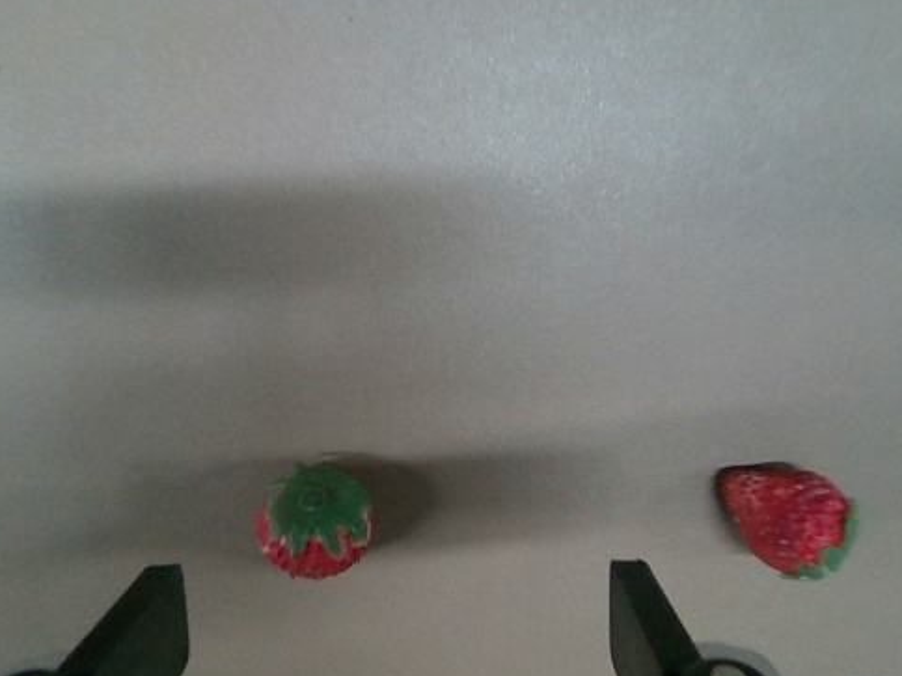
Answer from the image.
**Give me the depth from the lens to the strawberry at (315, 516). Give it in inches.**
7.9 in

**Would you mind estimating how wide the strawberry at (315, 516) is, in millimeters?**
31 mm

